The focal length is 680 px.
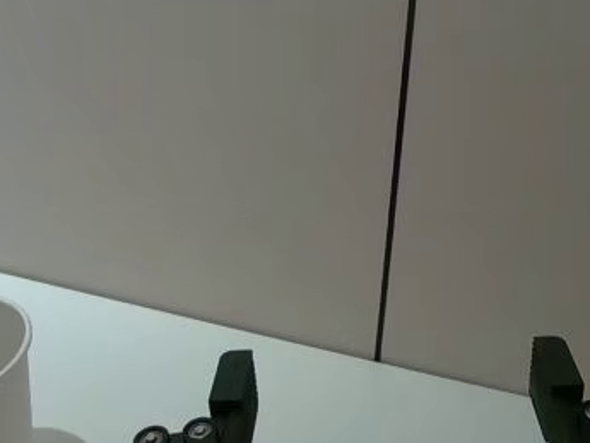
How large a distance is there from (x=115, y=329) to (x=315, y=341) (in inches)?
6.09

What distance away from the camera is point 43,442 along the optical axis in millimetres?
444

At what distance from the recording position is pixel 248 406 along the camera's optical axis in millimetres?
162

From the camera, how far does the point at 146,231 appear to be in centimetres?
52.0

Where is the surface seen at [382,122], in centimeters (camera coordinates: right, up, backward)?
(5.3, 6.0, -40.4)

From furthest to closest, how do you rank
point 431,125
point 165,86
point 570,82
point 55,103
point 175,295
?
point 175,295
point 55,103
point 165,86
point 431,125
point 570,82

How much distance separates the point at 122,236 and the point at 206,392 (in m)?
0.138

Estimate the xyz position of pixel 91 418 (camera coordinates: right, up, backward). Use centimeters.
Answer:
(-12.9, -12.6, -46.2)

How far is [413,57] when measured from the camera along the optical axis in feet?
1.235

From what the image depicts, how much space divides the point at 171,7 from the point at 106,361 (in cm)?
25.5

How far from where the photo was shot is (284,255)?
48.1cm

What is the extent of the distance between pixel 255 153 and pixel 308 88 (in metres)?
0.062

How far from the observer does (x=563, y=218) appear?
38.7 centimetres

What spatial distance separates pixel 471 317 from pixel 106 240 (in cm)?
28.1

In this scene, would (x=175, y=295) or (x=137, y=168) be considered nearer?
(x=137, y=168)

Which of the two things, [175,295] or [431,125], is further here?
[175,295]

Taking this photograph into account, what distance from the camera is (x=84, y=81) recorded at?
474 millimetres

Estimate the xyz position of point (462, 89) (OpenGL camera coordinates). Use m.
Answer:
(0.096, 0.075, -0.374)

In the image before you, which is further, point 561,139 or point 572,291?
point 572,291

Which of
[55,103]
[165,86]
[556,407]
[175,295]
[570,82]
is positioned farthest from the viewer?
[175,295]

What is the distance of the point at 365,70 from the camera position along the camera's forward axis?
15.42 inches

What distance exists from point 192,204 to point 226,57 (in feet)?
0.381

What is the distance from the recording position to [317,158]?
433mm
